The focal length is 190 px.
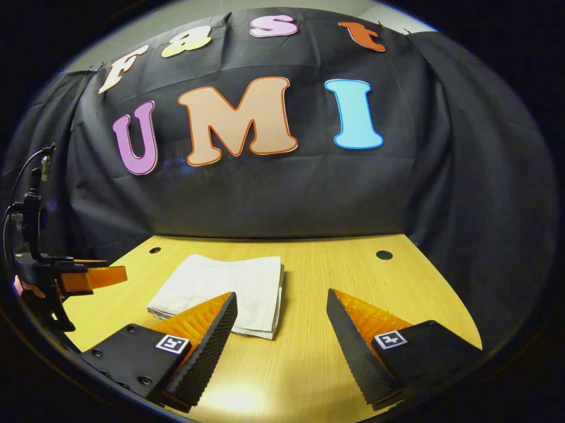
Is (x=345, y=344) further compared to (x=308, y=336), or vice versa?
(x=308, y=336)

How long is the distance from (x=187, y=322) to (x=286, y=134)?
1.801 feet

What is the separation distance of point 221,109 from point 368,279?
27.21 inches

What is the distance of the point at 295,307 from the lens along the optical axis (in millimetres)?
366

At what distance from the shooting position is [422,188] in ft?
1.795

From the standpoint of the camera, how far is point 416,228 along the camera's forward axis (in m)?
0.613

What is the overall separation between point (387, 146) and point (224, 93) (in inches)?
21.48

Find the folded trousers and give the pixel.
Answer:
(232, 288)

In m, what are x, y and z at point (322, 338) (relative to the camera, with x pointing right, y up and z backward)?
(0.078, -0.272, -0.276)

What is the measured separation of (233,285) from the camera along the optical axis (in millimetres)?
387

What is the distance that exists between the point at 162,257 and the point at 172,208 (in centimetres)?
21.4

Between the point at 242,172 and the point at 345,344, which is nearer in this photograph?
the point at 345,344

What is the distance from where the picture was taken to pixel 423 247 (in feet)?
2.041

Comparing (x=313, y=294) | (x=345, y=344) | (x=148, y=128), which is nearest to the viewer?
(x=345, y=344)

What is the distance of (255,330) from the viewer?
29.2 centimetres

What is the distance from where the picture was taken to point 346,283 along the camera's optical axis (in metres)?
0.426

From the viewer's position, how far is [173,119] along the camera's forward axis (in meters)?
0.477

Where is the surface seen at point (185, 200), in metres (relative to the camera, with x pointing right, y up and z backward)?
(-0.347, 0.046, -0.614)
